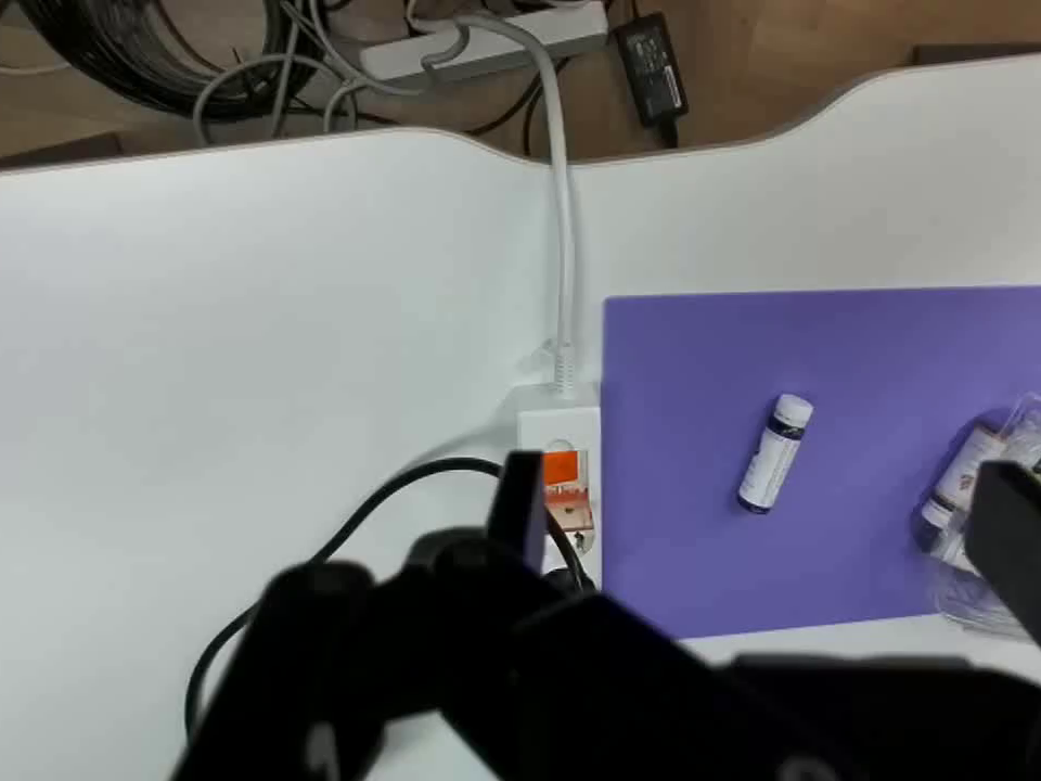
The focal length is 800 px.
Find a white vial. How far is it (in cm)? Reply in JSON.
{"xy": [775, 455], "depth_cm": 50.3}
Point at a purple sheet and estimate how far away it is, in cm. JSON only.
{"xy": [847, 358], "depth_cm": 51.3}
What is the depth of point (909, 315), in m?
0.51
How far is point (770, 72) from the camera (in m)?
1.29
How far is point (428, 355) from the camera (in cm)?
46.5
